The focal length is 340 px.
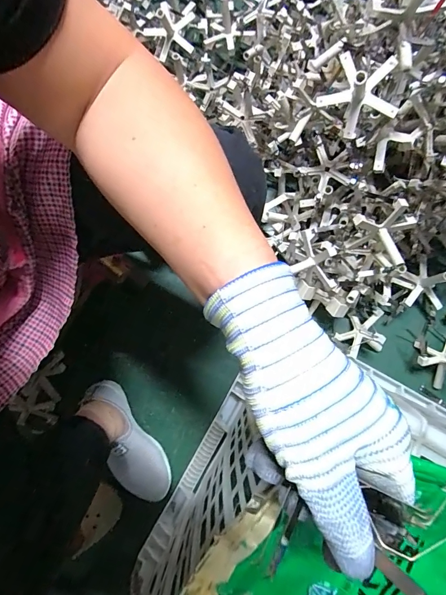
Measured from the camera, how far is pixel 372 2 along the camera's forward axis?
16.50 inches

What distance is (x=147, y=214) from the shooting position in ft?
0.68

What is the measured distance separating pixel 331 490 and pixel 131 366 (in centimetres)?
61.3

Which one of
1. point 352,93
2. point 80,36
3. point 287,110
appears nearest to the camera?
point 80,36

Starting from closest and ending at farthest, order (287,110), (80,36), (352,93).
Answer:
(80,36), (352,93), (287,110)

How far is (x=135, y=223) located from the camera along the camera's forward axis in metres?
0.22

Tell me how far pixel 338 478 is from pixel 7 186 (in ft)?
1.16

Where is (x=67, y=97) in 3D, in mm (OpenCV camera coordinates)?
(-96, -124, 215)

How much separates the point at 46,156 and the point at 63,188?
0.103 feet

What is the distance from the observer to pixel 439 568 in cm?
27.1

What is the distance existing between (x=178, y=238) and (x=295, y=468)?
0.428 ft

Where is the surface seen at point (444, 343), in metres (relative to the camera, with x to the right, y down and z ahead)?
(0.438, 0.091, 0.662)

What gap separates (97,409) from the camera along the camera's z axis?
1.987 feet

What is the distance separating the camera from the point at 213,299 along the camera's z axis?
18.1cm

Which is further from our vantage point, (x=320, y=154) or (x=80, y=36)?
(x=320, y=154)

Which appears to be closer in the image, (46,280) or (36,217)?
(36,217)

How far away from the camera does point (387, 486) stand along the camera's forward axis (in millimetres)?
162

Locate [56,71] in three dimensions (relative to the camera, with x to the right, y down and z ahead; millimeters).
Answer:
(-97, -132, 202)

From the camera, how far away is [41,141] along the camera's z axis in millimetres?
316

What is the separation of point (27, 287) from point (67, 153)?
0.14 meters

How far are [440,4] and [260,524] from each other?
1.940ft

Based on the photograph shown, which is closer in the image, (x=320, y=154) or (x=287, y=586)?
(x=287, y=586)

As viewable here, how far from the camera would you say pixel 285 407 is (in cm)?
15.7
